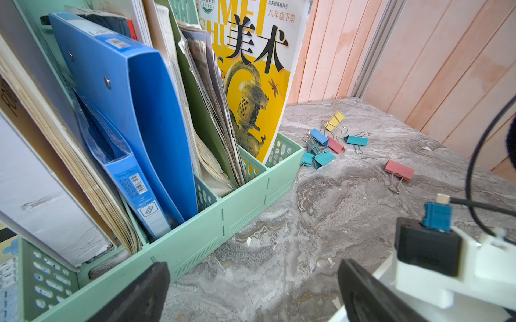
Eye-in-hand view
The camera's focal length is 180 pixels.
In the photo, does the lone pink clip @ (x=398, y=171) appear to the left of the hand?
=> no
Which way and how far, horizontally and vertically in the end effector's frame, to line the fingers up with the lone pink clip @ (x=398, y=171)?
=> right 12.4 inches; down 3.9 inches
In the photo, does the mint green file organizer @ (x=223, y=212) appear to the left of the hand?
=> yes
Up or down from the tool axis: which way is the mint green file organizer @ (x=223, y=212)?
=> down
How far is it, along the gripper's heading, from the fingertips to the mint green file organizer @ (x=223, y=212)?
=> approximately 4.2 inches
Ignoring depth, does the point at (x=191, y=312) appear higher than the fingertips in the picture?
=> no
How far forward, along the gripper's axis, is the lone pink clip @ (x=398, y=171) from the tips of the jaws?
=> approximately 11.0 inches
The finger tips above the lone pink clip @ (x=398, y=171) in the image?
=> no
